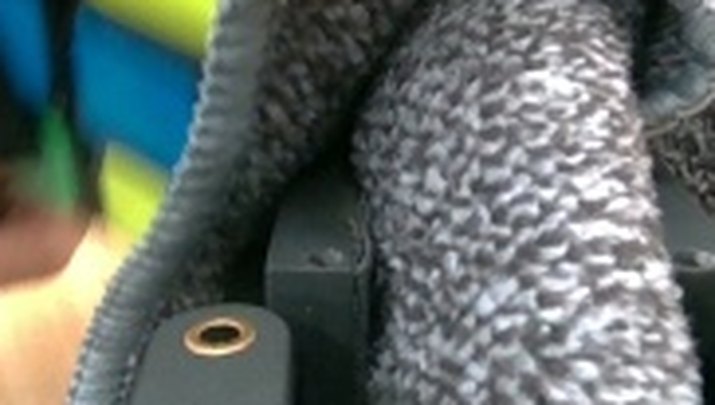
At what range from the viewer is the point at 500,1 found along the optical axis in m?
0.079

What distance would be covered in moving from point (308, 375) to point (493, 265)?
1.9cm

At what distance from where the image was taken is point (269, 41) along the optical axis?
7.8cm

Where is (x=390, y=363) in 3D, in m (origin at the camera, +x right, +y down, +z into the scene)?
(0.003, 0.014, 0.073)

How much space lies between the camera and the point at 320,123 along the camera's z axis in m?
0.087

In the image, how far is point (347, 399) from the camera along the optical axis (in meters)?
0.076

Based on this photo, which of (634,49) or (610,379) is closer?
(610,379)

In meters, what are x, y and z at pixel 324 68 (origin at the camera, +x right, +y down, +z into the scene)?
(-0.003, -0.013, 0.083)

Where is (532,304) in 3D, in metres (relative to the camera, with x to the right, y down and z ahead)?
(0.014, 0.008, 0.066)

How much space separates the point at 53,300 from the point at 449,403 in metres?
0.308

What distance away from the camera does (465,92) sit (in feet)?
0.252

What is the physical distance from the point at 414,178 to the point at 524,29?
1.7 cm

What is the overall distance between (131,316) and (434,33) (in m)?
0.043

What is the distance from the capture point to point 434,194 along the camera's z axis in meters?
0.075

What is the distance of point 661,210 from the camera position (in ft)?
0.276

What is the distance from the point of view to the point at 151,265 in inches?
3.52

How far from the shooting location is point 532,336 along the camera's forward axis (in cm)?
6.5

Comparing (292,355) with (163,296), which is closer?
(292,355)

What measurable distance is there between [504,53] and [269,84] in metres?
0.023
